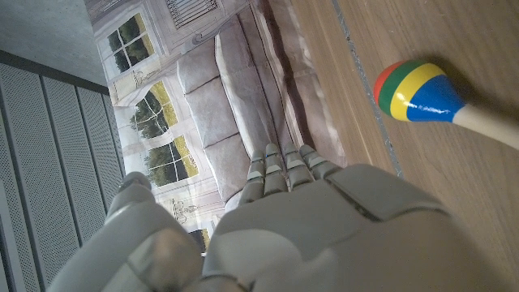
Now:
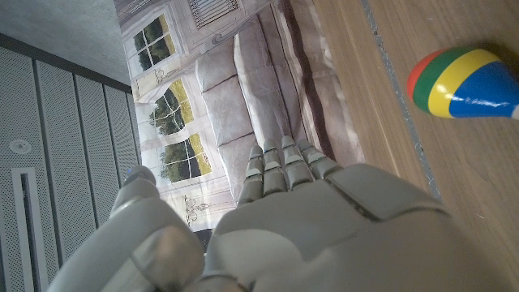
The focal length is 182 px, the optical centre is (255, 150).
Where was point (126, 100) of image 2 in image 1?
[102, 102]
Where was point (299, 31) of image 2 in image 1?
[279, 31]
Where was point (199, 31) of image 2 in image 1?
[178, 30]
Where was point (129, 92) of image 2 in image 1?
[105, 94]
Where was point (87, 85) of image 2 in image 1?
[58, 87]
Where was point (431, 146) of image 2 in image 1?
[397, 142]
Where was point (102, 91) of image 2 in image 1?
[75, 93]
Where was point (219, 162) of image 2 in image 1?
[206, 164]
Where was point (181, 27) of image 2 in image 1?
[159, 26]
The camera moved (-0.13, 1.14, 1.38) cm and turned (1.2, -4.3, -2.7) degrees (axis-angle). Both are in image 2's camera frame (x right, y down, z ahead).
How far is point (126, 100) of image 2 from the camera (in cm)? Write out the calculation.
In image 1: (102, 102)
Lens distortion: small
Without the rotation = (102, 102) rotated by (-1.2, 4.3, 2.7) degrees = (127, 102)
Disparity in y = 102 − 100 = 2 px, too small to triangulate
Estimated depth ≈ 164.5 cm
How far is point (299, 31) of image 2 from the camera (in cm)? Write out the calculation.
In image 1: (279, 31)
Lens distortion: small, but non-square pixels can throw off triangulation
Estimated depth ≈ 59.4 cm
